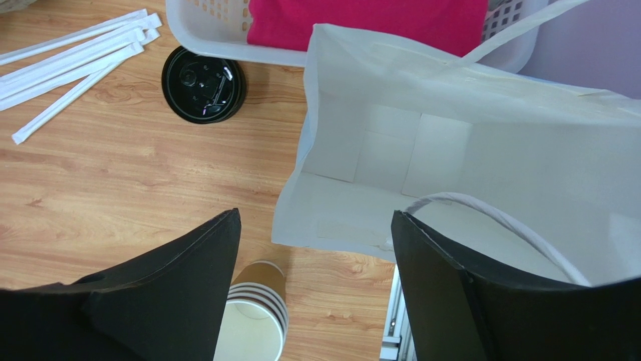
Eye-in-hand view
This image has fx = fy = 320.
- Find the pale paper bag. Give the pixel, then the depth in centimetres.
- (450,150), 42.3cm
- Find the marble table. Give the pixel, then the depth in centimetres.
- No marble table visible
